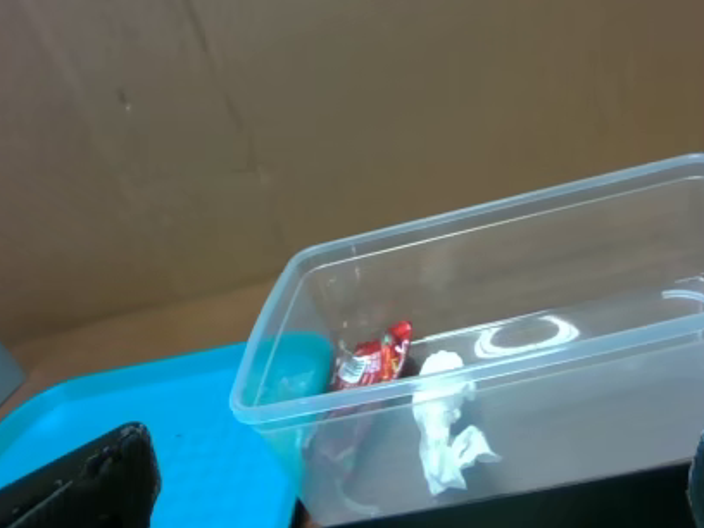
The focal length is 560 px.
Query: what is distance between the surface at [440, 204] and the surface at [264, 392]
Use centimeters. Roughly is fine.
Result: approx 36 centimeters
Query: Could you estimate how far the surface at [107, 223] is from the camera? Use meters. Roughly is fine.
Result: The surface at [107, 223] sits about 0.65 meters away.
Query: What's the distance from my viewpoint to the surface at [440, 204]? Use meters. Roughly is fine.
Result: That's 0.61 meters.
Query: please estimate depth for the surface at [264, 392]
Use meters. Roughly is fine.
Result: Roughly 0.32 meters from the viewpoint.
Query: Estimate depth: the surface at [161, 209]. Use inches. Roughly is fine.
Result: Somewhere near 25 inches.
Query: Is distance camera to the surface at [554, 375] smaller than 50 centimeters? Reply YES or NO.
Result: YES
